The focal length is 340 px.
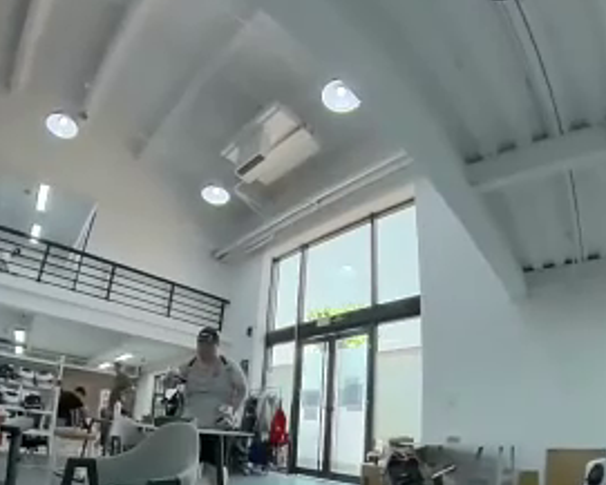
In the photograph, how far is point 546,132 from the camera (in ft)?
6.356

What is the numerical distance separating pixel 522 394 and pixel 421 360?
127.1 centimetres

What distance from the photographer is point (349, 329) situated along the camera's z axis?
16.986 ft

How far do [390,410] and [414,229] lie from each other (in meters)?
2.762

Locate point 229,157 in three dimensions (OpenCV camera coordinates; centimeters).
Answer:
(-121.2, -145.1, 587.8)

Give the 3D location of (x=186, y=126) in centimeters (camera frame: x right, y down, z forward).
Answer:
(-194.9, -207.0, 593.9)

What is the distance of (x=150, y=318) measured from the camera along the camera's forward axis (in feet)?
18.555

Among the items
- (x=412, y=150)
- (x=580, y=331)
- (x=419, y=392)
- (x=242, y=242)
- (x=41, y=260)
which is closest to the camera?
(x=412, y=150)

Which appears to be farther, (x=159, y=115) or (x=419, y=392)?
(x=159, y=115)

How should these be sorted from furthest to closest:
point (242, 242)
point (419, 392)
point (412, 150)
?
point (242, 242)
point (419, 392)
point (412, 150)

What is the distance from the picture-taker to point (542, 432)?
8.446 ft

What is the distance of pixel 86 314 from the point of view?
4945mm

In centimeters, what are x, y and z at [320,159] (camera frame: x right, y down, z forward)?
(30.2, -143.7, 611.8)

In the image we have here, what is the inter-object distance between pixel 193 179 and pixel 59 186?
8.661ft

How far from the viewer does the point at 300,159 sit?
5.905m

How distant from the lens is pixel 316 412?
4.927m

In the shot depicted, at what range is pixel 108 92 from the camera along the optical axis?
5395 mm

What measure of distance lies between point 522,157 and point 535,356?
7.249 feet

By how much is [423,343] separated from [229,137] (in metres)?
4.629

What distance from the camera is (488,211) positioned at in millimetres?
2409

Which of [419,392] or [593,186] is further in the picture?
[419,392]

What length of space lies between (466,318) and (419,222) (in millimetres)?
1590

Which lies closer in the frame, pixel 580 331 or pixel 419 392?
pixel 580 331
